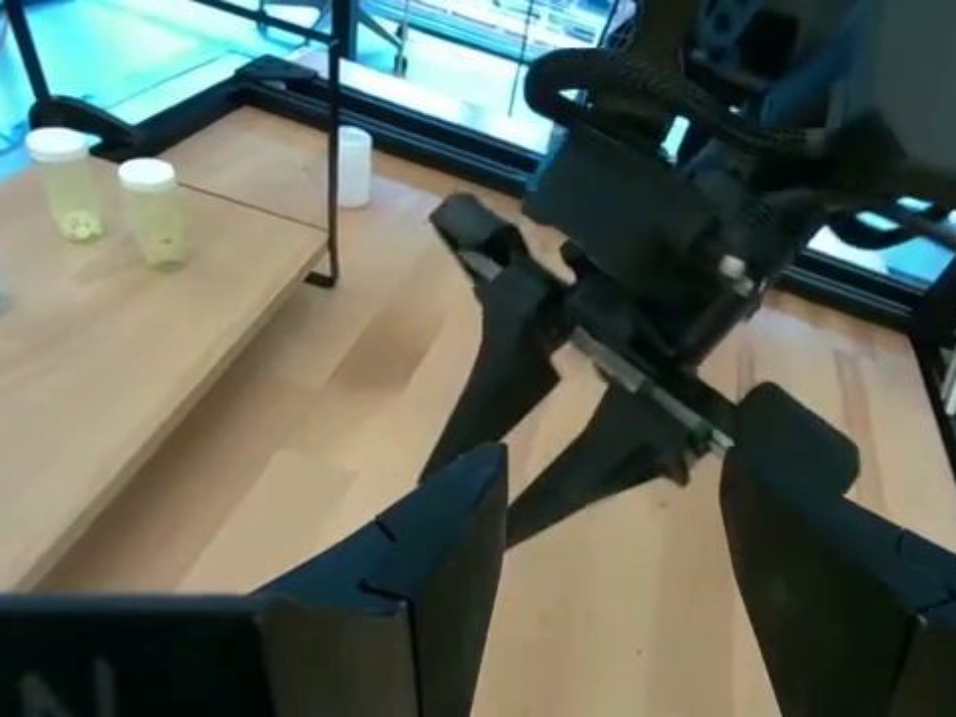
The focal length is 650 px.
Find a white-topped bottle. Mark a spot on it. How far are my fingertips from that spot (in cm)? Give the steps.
Where the fingertips would meet: at (619, 477), depth ≈ 11.0 cm
White-topped bottle: at (148, 178), depth ≈ 34.9 cm
Ahead = object depth - fingertip depth = 34.9 - 11.0 = 23.9 cm
Right of the fingertips ≈ -23.5 cm
Down from the fingertips ≈ -12.1 cm
Straight-line distance = √(ahead² + right² + down²) = √(23.9² + (-23.5)² + (-12.1)²) = 35.6 cm
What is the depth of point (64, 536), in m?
0.27
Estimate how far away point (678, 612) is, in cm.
36.6
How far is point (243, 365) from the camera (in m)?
0.41
